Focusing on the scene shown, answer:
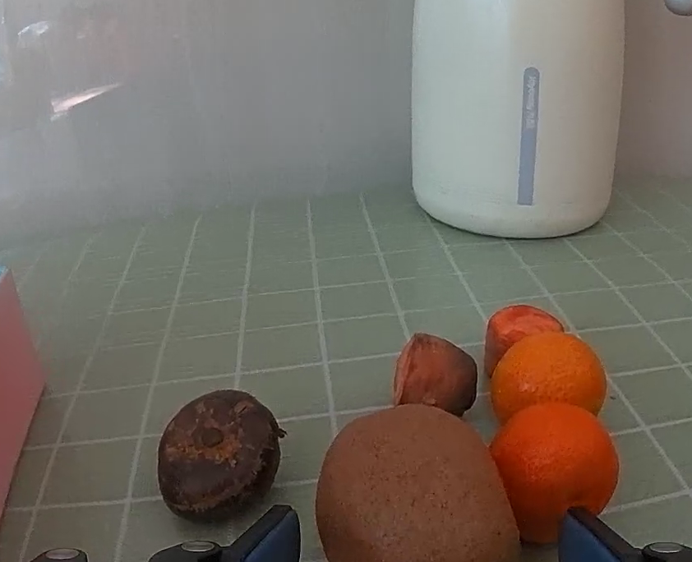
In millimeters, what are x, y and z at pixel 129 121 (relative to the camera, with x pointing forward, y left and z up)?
(431, 163, 122)

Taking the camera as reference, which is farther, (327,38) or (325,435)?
(327,38)

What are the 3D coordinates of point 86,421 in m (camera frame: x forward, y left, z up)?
(0.230, 0.107, -0.053)

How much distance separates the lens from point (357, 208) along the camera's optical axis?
1.343ft

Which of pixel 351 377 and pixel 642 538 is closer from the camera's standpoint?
pixel 642 538

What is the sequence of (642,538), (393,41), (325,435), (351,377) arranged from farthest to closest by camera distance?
(393,41)
(351,377)
(325,435)
(642,538)

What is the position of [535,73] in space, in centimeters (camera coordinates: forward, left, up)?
(30.4, -9.7, 11.3)

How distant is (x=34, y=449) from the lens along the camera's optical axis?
8.51 inches

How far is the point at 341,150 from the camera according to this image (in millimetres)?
452

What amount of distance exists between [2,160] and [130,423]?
320mm

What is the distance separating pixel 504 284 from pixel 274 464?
0.170 m

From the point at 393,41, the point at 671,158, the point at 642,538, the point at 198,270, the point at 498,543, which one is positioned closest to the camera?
the point at 498,543

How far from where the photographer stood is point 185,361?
26.3 centimetres

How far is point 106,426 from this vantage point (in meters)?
0.226

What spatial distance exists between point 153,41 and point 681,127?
16.56 inches

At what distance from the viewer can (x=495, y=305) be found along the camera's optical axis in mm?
287

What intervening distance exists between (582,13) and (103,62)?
0.324 metres

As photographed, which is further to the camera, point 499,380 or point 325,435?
point 325,435

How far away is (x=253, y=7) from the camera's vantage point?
1.330 feet

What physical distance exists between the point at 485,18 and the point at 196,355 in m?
0.225

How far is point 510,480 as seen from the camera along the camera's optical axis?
0.491ft

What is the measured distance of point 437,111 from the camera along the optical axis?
341 mm

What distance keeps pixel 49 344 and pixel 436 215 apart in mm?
233
